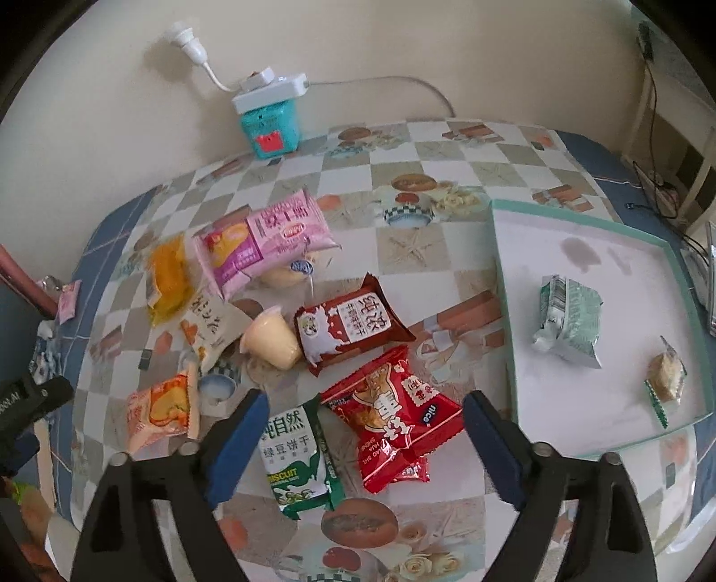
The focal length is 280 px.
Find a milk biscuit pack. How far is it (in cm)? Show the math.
Position in the image: (349, 327)
Opposite edges: (303, 352), (391, 306)
Apparent size = sqrt((391 - 303)^2 + (352 - 306)^2) = 99 px
Real size ≈ 7.1 cm
Distance = focal length * real size / apparent size = 280 * 7.1 / 99 = 20.1 cm
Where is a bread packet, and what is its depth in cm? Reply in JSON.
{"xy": [264, 241], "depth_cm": 18.3}
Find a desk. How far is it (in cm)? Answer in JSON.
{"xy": [416, 250], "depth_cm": 24.9}
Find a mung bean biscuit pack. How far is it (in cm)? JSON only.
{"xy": [297, 456], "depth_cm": 15.5}
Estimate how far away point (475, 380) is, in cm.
18.8
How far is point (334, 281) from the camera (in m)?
0.245
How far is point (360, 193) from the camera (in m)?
0.300
